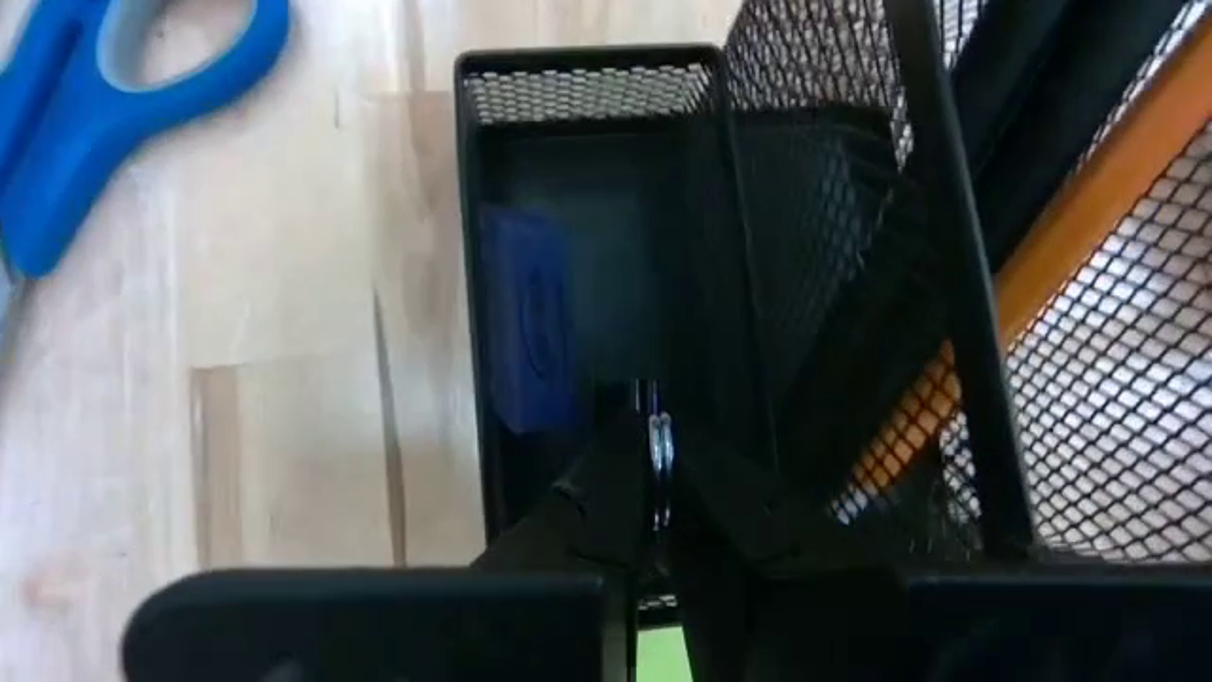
* **object width the blue eraser (cm):** 1.9
* **est. length of the blue eraser (cm):** 4.7
* **lens-to-scissors distance (cm):** 14.0
* **viewer distance to the blue eraser (cm):** 13.2
* **range the scissors located at [82, 112] to the blue eraser located at [533, 353] (cm):** 11.8
